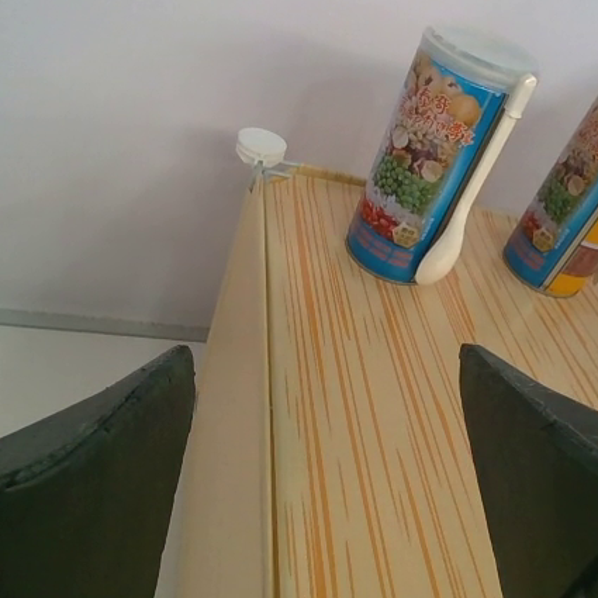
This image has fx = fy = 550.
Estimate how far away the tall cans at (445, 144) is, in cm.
30.9
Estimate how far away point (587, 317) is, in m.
0.39
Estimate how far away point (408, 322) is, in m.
0.33
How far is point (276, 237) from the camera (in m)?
0.34
